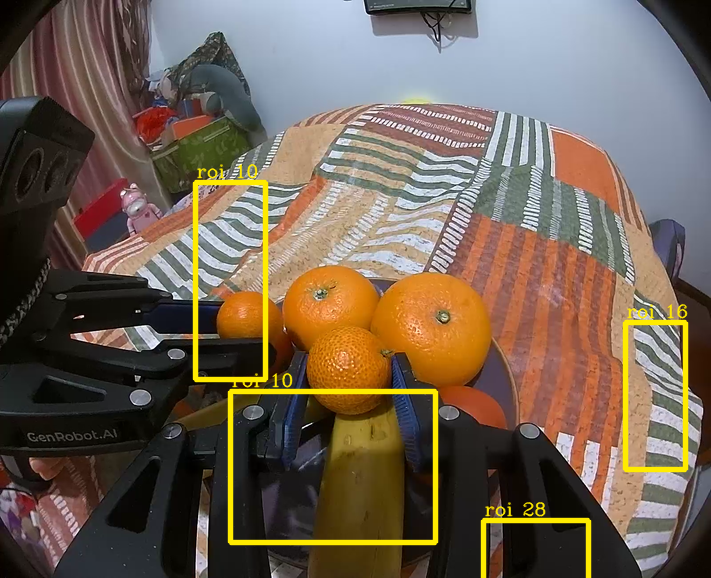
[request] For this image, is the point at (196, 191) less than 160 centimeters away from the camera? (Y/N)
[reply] Y
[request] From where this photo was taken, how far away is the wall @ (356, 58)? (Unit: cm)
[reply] 83.0 centimeters
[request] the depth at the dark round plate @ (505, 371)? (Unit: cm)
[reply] 13.5 centimeters
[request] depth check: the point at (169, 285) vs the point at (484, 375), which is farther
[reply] the point at (169, 285)
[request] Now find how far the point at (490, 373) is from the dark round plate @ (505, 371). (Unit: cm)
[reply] 0.9 centimeters
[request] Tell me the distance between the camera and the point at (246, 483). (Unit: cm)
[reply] 4.9 centimeters
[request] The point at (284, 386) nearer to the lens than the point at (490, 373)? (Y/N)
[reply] Y
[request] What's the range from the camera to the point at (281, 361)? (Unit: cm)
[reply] 13.9 centimeters
